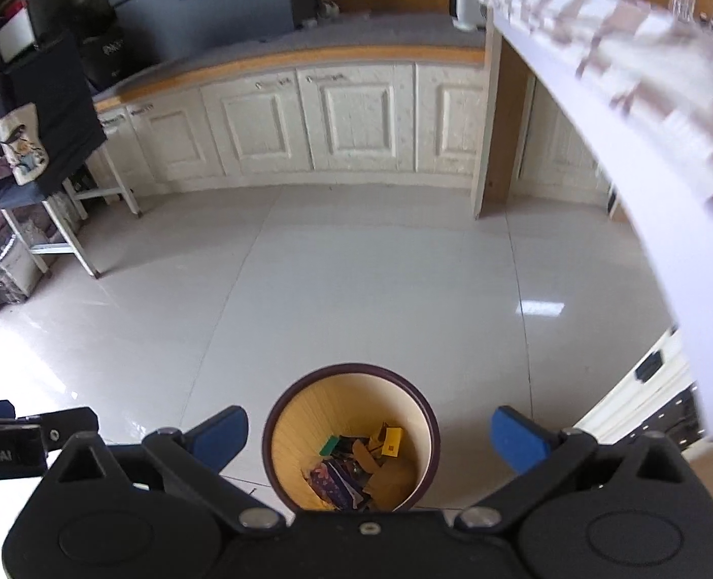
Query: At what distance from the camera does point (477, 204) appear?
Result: About 1079 mm
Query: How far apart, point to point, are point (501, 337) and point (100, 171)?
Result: About 1657 mm
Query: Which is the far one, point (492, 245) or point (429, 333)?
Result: Point (492, 245)
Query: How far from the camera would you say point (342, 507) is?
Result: About 538 mm
